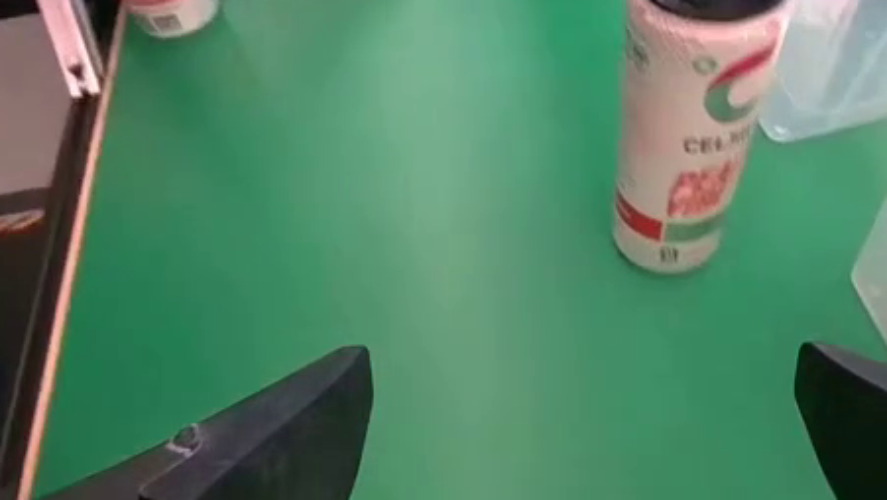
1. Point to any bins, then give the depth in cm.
<850, 48>, 31 centimeters
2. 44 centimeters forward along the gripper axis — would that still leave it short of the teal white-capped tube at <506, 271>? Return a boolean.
not visible
